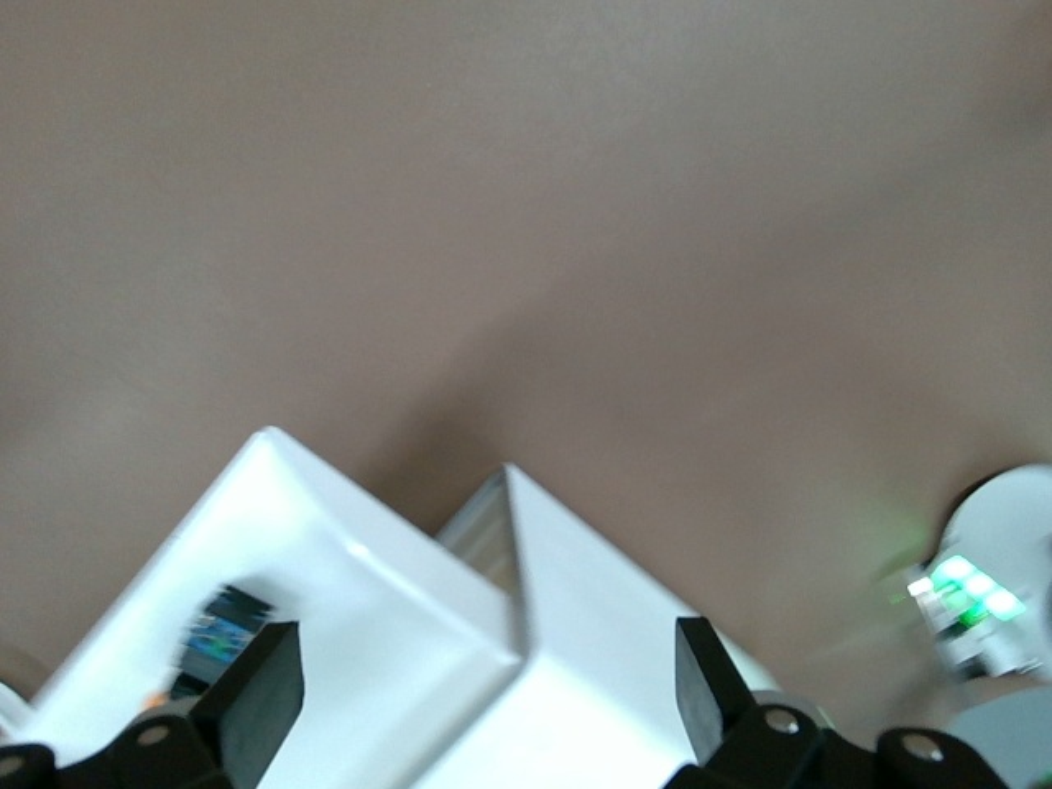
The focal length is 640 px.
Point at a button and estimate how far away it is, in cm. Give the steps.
Pixel: (222, 635)
Edges: (171, 689), (253, 595)
Apparent size = √((253 − 171)² + (689 − 595)²) = 125 px
True size ≈ 6.6 cm
Distance = focal length × true size / apparent size = 640 × 6.6 / 125 = 33.8 cm
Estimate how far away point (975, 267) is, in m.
0.563
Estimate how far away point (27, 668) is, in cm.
59.9
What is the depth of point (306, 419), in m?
0.556
